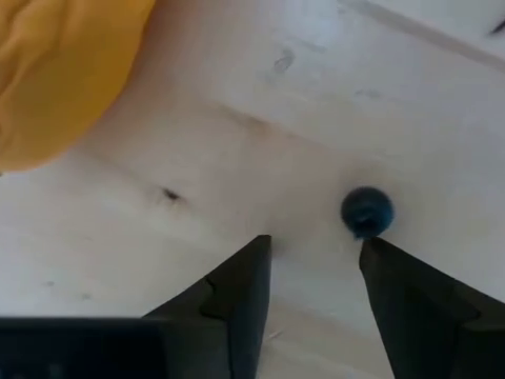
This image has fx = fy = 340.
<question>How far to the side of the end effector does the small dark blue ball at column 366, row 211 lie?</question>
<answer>right by 13 millimeters</answer>
